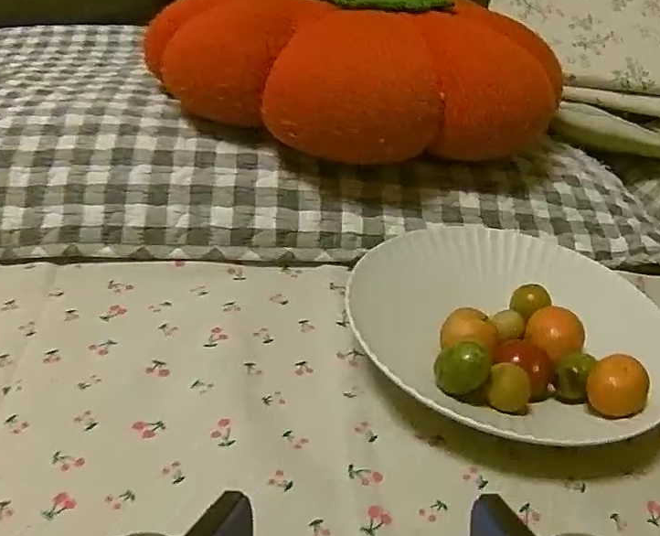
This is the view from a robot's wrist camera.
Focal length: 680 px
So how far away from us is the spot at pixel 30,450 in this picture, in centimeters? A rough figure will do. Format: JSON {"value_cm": 32}
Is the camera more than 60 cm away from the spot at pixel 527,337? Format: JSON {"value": false}
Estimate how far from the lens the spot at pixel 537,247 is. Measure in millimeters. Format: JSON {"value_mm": 474}
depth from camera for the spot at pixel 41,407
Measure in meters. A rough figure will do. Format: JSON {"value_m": 0.34}
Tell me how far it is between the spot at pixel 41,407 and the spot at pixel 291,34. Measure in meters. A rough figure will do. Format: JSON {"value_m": 0.31}
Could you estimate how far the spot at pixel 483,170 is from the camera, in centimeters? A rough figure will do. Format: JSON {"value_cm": 55}
